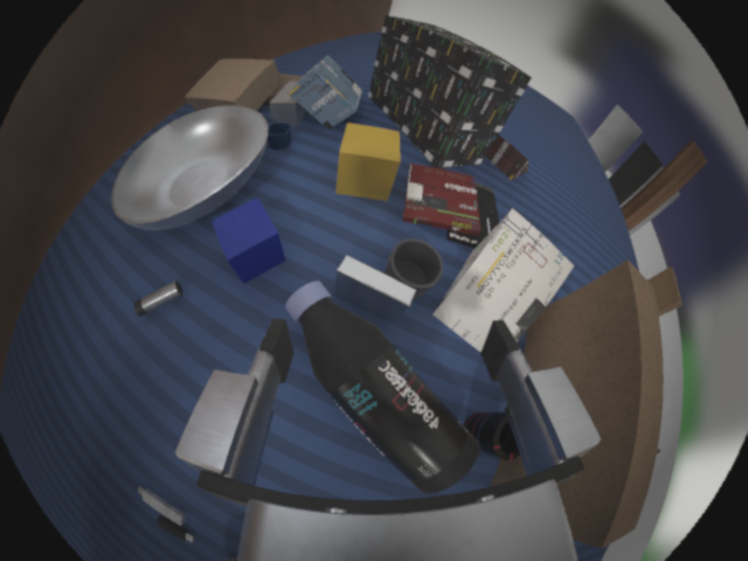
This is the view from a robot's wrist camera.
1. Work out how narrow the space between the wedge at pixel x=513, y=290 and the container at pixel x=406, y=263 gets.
0.6 inches
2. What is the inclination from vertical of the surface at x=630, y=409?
0 degrees
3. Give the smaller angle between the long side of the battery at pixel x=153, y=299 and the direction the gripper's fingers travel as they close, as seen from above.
29 degrees
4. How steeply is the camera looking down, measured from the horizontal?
64 degrees
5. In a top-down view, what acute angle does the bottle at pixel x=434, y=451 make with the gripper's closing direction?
49 degrees
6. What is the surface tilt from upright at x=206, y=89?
70 degrees
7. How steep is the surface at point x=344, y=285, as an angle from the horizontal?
90 degrees
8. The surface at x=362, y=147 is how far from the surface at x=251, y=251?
5.1 inches
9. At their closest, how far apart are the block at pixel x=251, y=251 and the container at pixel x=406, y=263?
3.3 inches
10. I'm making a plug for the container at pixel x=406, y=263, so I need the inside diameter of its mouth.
1.5 inches
